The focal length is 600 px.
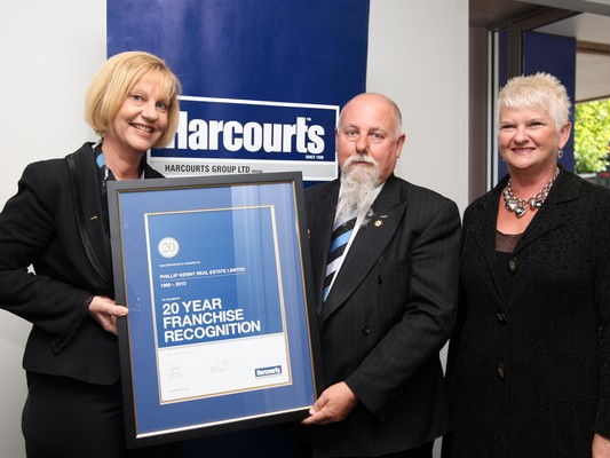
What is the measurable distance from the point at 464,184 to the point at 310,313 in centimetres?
193

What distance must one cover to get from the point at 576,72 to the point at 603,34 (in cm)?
76

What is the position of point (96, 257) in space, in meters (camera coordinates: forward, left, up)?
(1.70, 0.59, -0.08)

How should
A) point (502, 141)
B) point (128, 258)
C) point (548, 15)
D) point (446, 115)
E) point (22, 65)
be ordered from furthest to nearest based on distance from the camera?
1. point (548, 15)
2. point (446, 115)
3. point (22, 65)
4. point (502, 141)
5. point (128, 258)

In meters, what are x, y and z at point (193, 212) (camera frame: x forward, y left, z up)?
(1.74, 0.32, 0.05)

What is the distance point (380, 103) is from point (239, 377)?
1.02 metres

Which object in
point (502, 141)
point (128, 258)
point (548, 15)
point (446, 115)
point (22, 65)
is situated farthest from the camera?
point (548, 15)

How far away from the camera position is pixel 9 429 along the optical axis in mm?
2500

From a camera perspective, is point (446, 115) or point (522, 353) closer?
point (522, 353)

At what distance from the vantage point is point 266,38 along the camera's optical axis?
2.56m

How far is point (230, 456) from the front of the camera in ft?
8.21

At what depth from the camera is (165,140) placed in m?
1.99

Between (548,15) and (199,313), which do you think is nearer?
(199,313)

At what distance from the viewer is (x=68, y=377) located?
169cm

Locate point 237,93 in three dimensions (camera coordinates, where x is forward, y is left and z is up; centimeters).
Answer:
(252, 28, 57)

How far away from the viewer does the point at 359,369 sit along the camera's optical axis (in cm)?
181

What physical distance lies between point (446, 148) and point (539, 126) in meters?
1.44

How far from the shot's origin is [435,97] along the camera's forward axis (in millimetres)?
3326

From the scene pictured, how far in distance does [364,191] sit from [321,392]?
66 centimetres

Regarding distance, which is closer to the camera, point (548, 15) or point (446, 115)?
point (446, 115)

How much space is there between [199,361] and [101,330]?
11.7 inches

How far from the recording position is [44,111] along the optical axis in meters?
2.50

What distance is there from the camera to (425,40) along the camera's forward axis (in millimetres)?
3297
